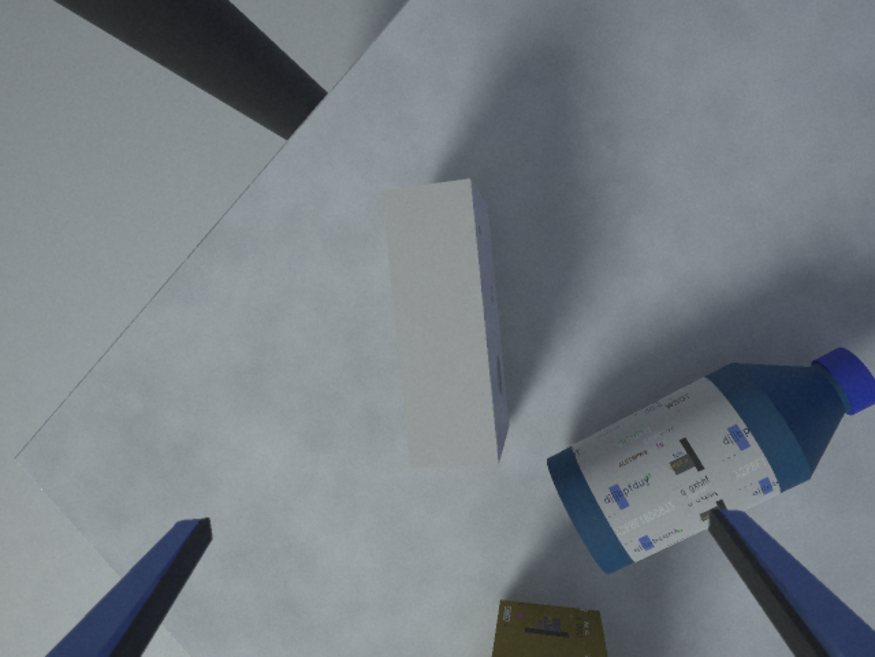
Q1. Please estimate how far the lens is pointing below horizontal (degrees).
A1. 80 degrees

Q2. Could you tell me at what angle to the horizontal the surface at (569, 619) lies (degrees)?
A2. 90 degrees

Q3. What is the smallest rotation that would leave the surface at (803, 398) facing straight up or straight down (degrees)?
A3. 38 degrees

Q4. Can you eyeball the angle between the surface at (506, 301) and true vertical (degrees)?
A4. 90 degrees

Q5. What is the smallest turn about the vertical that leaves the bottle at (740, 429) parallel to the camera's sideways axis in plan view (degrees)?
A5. 30 degrees

